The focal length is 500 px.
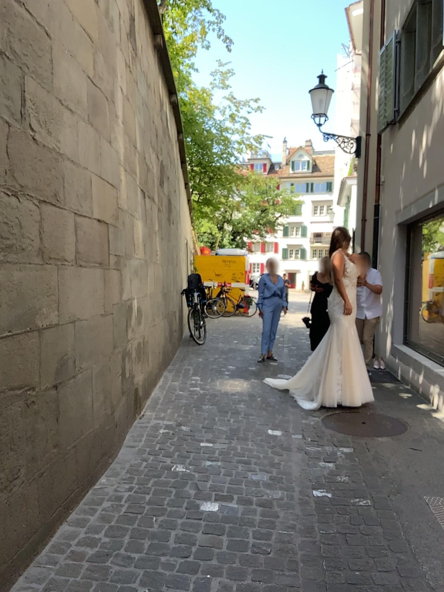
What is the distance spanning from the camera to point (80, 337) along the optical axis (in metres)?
2.82

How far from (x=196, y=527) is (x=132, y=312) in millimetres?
1955

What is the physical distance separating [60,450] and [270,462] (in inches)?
59.1

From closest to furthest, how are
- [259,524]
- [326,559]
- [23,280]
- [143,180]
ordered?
[23,280] → [326,559] → [259,524] → [143,180]

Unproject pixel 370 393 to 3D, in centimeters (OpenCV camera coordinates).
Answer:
(144, 97, 488)

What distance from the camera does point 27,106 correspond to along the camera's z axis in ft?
7.36

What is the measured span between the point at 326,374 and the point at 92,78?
3327 millimetres

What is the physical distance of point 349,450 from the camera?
3.67 meters

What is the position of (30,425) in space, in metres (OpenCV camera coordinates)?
(-0.86, 0.58, 2.21)

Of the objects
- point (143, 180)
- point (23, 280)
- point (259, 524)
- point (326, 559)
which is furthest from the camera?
point (143, 180)

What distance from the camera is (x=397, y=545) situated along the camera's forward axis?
2.39 meters

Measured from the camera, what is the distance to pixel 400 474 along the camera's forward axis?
3240 mm

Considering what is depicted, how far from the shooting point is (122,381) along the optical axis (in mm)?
3766

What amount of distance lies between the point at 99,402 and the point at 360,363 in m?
2.79

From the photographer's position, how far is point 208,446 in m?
3.63

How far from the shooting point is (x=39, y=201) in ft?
7.64

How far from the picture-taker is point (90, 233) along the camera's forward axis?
3.01 metres

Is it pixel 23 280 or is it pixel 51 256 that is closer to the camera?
pixel 23 280

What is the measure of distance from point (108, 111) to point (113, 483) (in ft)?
8.08

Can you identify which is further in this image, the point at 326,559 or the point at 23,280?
the point at 326,559

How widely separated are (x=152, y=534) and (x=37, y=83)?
2239mm

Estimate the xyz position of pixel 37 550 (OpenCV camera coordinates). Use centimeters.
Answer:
(-83, 115, 223)
